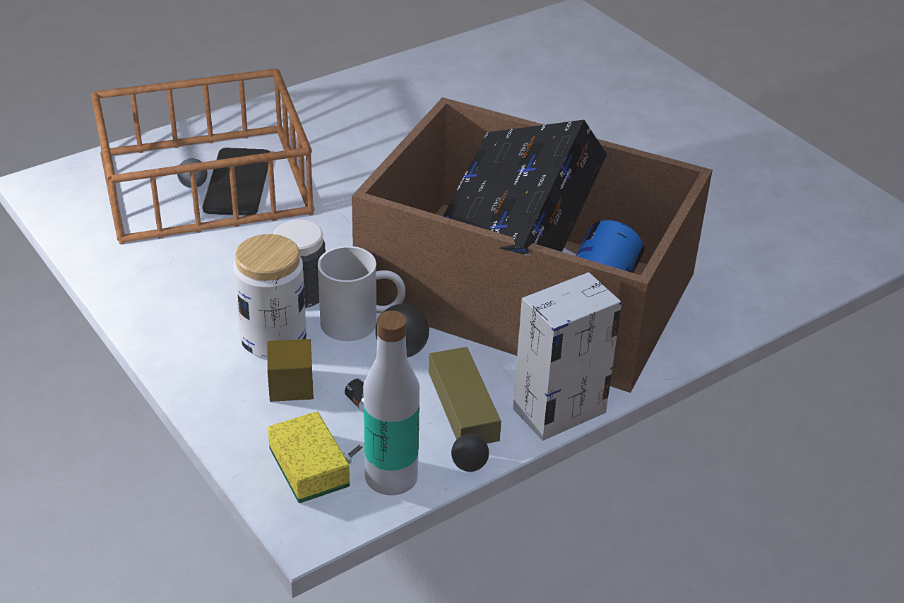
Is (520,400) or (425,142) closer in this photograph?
(520,400)

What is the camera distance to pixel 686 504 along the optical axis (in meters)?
2.46

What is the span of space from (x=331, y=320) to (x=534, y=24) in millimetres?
890

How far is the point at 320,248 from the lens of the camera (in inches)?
67.48

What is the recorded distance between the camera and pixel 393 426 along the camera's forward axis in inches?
56.68

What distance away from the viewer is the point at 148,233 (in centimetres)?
184.7

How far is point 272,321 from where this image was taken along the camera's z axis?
1.63 metres

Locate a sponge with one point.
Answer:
[308,457]

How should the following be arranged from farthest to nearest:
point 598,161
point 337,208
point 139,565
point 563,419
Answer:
point 139,565 → point 337,208 → point 598,161 → point 563,419

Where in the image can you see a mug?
(354, 297)

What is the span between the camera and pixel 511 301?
5.393 feet

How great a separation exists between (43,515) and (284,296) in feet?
3.33

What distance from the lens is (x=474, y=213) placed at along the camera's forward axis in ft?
5.50

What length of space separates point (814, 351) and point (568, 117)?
0.96 meters

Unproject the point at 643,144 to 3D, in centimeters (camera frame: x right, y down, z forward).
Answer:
(29.4, -24.1, 207.6)

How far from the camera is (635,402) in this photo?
163.5 centimetres

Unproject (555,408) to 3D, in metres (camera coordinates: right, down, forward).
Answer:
(0.119, 0.123, 1.556)

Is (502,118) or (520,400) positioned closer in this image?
(520,400)

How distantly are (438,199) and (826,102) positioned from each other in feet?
6.46
